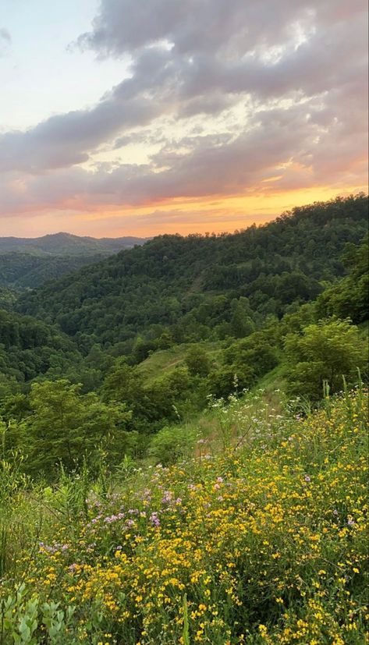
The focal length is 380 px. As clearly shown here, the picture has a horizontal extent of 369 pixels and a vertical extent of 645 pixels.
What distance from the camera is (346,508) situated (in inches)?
111

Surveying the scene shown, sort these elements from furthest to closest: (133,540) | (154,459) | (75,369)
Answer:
(75,369)
(154,459)
(133,540)

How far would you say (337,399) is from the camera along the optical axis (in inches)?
232

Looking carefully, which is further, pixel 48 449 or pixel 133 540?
pixel 48 449

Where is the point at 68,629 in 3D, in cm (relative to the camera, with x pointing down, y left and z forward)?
(160, 61, 198)

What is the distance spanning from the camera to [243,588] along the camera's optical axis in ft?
7.38

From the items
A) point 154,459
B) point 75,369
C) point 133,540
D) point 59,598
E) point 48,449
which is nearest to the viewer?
point 59,598

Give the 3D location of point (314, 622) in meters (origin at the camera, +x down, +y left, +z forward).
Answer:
(1.48, -0.64, 1.86)

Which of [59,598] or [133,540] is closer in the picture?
[59,598]

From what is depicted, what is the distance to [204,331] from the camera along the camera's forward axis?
6028cm

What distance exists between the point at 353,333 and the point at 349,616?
11.0 meters

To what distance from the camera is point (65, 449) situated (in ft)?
35.4

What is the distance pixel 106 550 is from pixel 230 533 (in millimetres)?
940

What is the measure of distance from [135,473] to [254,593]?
6.63ft

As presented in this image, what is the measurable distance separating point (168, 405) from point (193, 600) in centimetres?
1868

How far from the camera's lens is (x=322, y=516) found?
107 inches

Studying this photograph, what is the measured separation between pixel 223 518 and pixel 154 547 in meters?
0.51

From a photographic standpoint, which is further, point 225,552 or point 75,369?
point 75,369

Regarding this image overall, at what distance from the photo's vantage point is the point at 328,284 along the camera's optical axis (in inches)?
1073

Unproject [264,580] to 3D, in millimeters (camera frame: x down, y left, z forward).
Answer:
(1515, -471, 2225)

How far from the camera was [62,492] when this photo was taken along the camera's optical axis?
320 centimetres

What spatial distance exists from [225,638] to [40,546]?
1.42m

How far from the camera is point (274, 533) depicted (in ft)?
8.00
